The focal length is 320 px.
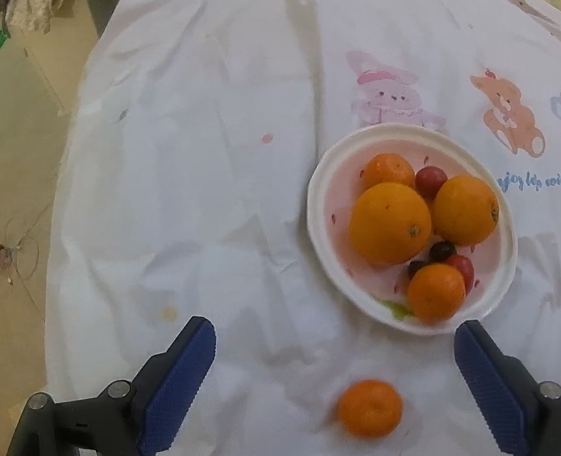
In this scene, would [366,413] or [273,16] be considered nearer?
[366,413]

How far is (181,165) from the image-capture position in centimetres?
26.4

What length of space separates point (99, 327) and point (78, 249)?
0.237ft

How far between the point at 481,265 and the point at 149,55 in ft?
1.327

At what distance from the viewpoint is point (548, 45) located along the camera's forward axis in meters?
0.417

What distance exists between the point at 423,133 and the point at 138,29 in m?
0.356

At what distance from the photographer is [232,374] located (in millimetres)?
208

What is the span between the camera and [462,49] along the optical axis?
367 millimetres

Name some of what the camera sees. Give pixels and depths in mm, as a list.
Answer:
- white plate (321, 190): 262 mm
- loose mandarin (370, 408): 185 mm
- cloth (226, 160): 273 mm

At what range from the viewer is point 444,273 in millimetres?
205

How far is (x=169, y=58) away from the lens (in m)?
0.311

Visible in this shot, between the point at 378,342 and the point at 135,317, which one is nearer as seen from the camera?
the point at 135,317

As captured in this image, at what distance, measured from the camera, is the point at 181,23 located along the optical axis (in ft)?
1.099

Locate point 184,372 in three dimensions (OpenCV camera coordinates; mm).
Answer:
(-32, 45, 92)

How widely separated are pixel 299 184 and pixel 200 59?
19.4cm

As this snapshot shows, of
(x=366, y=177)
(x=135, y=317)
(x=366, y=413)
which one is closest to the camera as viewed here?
(x=366, y=413)

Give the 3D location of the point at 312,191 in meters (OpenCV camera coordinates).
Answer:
(0.025, -0.029, 0.257)

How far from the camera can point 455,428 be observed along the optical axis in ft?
0.621
